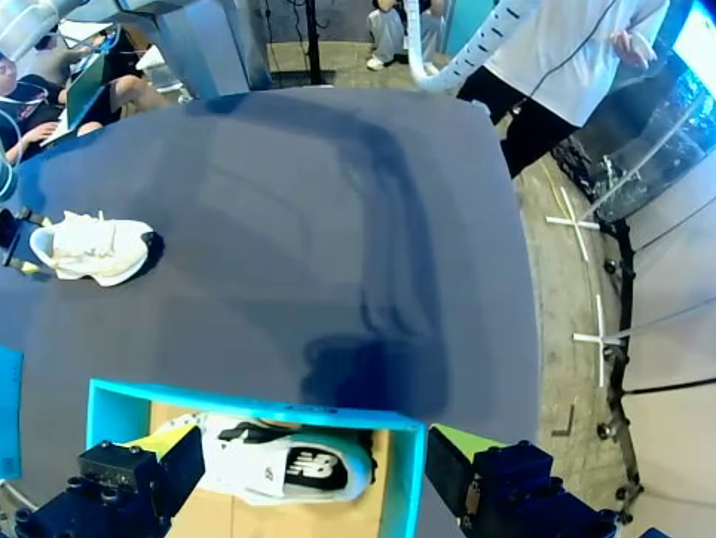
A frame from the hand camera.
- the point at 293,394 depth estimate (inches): 15.4
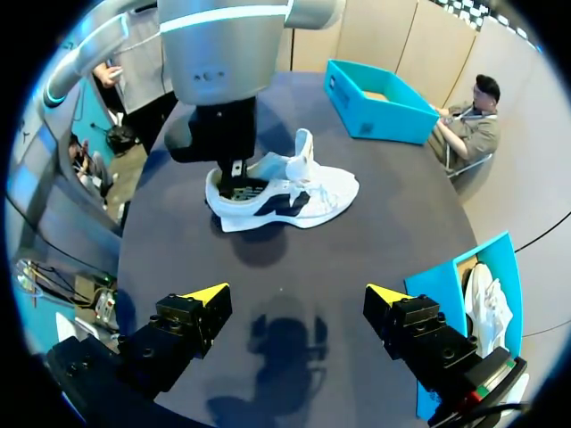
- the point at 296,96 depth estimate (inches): 23.5
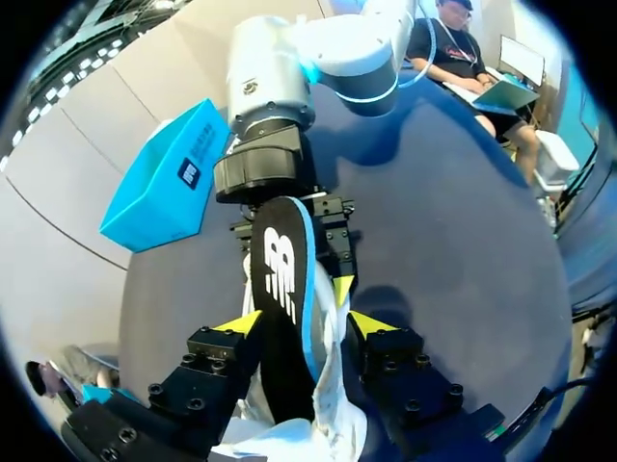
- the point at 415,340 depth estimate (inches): 2.9
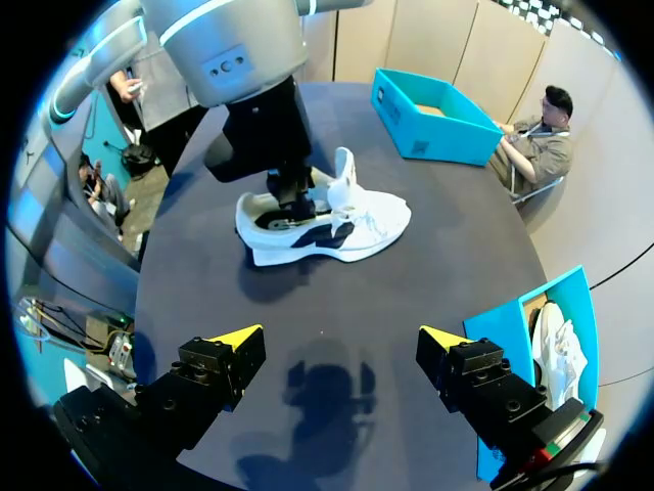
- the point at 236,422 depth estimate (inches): 9.0
